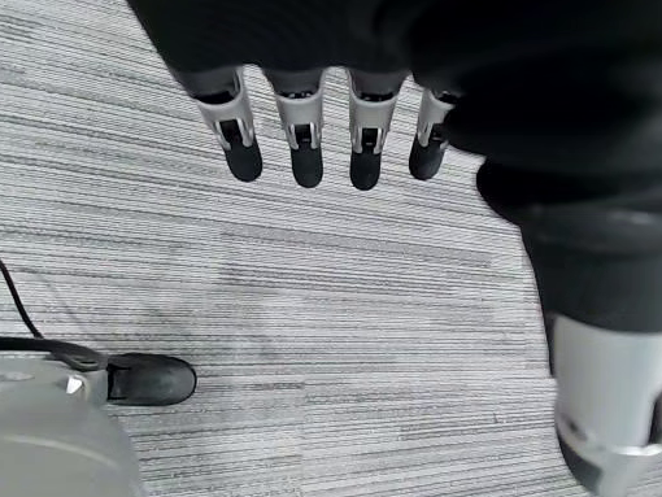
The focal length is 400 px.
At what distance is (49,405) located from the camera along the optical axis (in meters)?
0.202

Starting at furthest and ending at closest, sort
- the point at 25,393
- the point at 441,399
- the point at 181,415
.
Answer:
the point at 441,399, the point at 181,415, the point at 25,393

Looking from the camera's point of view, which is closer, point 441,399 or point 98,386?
point 98,386

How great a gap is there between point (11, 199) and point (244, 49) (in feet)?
2.094

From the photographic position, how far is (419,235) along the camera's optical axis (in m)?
0.772

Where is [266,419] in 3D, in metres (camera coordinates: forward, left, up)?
(0.625, 0.099, -0.265)

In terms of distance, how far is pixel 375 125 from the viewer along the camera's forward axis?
0.481 ft

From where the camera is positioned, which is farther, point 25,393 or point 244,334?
point 244,334

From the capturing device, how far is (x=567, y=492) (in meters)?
0.811

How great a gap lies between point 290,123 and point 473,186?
751 mm

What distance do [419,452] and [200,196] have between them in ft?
1.880

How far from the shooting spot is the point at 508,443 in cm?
77.1

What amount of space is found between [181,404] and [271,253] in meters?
0.257

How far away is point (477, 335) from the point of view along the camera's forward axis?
0.783m

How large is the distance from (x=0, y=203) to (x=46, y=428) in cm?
51.1

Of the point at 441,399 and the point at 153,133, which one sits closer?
the point at 153,133

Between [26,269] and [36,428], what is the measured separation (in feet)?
1.553

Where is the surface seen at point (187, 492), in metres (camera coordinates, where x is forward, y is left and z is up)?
(0.577, 0.202, -0.345)

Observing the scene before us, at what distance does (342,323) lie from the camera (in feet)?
2.260

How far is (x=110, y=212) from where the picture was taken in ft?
1.989

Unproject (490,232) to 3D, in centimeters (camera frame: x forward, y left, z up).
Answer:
(83.7, -33.7, 3.4)

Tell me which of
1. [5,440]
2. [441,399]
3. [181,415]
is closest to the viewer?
[5,440]

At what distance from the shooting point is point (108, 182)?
2.008 ft
